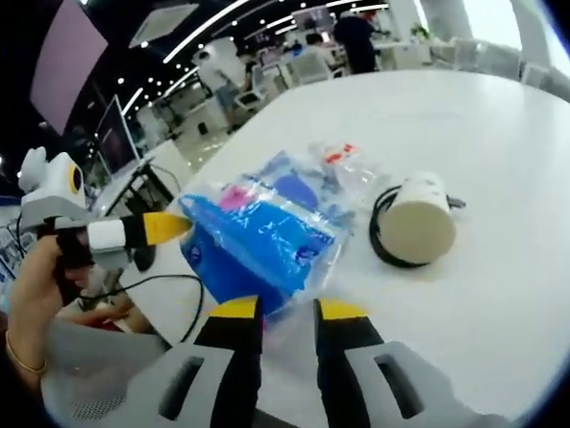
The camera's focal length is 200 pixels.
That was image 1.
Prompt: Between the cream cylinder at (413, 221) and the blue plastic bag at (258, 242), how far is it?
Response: 5.0 in

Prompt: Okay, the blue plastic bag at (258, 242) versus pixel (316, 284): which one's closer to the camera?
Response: the blue plastic bag at (258, 242)

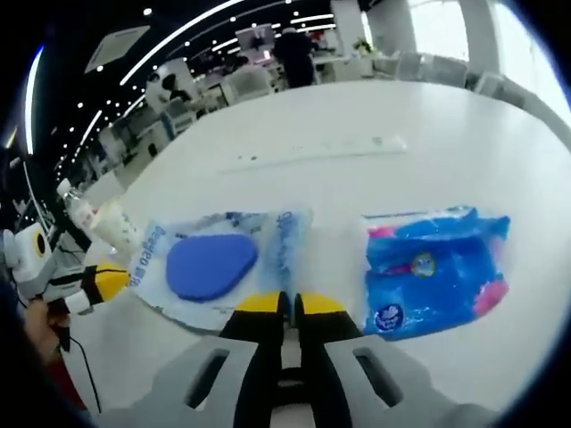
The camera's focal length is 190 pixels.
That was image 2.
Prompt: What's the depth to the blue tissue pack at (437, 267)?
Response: 3.7 in

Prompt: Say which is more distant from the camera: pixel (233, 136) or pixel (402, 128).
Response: pixel (233, 136)

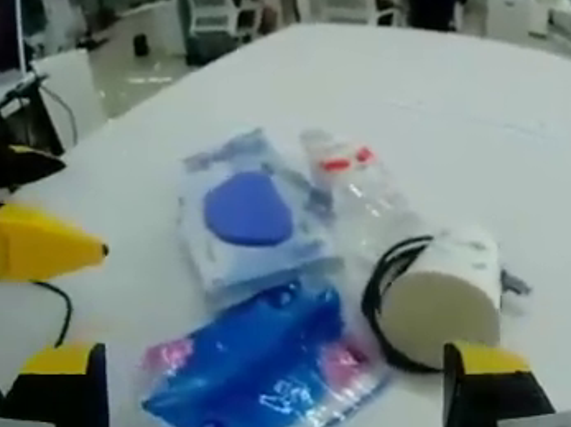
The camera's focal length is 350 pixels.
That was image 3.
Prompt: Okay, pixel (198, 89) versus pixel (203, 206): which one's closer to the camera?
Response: pixel (203, 206)

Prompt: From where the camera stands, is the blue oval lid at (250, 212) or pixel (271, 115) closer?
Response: the blue oval lid at (250, 212)

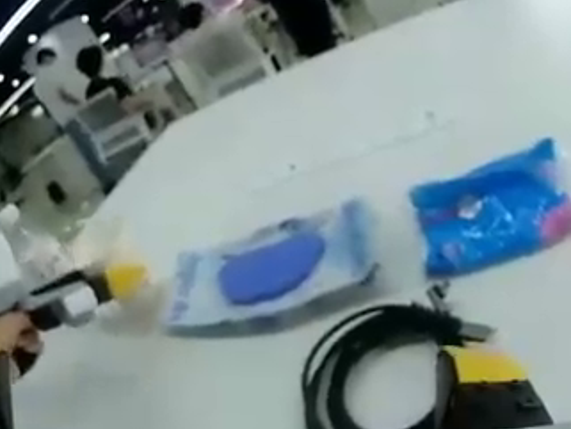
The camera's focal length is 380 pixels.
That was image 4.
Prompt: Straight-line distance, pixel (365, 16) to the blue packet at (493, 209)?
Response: 118.5 in

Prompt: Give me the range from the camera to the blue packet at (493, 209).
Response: 10.1 in

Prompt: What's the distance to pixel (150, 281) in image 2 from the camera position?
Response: 6.4 in

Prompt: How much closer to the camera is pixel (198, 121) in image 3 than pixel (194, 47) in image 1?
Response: 120.0 in

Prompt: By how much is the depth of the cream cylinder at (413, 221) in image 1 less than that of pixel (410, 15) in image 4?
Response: 97.1 in

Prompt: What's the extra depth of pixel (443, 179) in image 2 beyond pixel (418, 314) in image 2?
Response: 3.2 in

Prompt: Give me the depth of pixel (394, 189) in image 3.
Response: 10.5 in

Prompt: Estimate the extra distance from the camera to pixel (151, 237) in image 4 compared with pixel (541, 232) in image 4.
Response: 12.3 in

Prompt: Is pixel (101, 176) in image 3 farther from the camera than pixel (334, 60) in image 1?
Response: no

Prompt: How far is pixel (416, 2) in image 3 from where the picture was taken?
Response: 84.6 in

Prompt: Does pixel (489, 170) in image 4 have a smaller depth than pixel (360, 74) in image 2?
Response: yes

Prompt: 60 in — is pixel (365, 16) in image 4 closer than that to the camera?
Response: no

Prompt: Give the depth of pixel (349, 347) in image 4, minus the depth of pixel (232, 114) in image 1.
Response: -118.3 in

